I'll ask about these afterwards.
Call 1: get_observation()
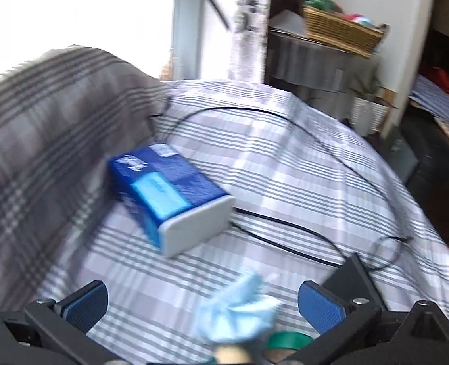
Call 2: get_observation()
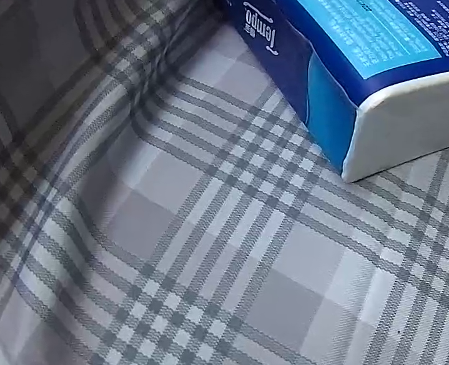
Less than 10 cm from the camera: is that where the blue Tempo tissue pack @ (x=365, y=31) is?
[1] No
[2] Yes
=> [1] No
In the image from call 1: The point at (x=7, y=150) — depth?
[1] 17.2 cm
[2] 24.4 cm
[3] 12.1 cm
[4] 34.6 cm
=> [2] 24.4 cm
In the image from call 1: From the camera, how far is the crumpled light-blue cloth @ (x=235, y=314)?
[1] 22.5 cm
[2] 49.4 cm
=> [1] 22.5 cm
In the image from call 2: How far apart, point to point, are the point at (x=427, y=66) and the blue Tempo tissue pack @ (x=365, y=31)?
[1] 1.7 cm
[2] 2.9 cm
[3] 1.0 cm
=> [2] 2.9 cm
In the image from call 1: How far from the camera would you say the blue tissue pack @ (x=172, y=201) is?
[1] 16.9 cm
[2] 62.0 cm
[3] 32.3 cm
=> [3] 32.3 cm
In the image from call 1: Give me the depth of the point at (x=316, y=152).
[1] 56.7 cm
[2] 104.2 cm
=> [1] 56.7 cm
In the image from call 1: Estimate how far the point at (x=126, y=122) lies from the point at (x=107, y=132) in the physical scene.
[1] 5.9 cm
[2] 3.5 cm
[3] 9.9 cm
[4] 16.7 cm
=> [1] 5.9 cm
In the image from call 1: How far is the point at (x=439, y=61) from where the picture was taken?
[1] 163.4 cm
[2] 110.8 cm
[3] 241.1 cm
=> [1] 163.4 cm
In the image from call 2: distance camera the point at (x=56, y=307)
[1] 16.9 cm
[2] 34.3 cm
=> [1] 16.9 cm
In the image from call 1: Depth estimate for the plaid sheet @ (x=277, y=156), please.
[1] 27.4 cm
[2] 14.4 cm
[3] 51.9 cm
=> [3] 51.9 cm
